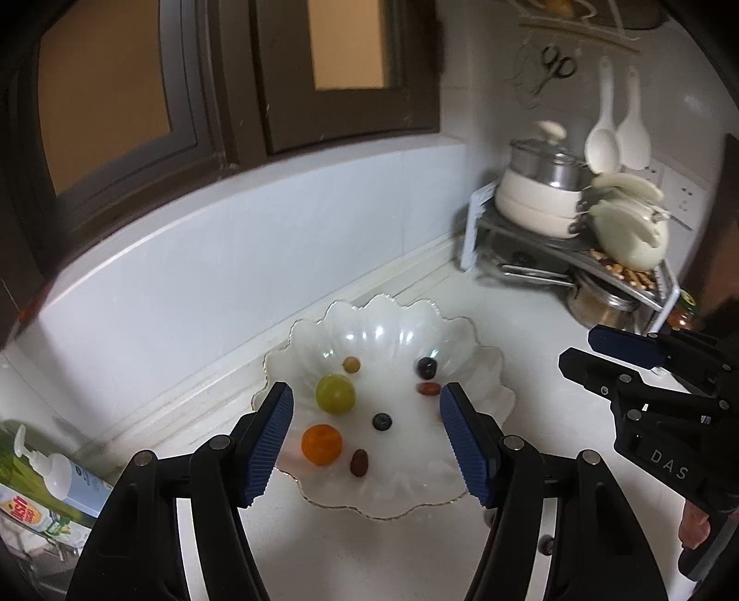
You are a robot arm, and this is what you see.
point (x=457, y=534) or point (x=504, y=115) in front	Point (x=457, y=534)
sensor-to-point (x=208, y=153) distance	30 cm
nearer the camera, point (x=190, y=347) or point (x=289, y=313)	Point (x=190, y=347)
point (x=233, y=200) camera distance	25 cm
point (x=208, y=153) → point (x=289, y=313) length	26 cm
camera-to-point (x=348, y=140) distance	37 cm
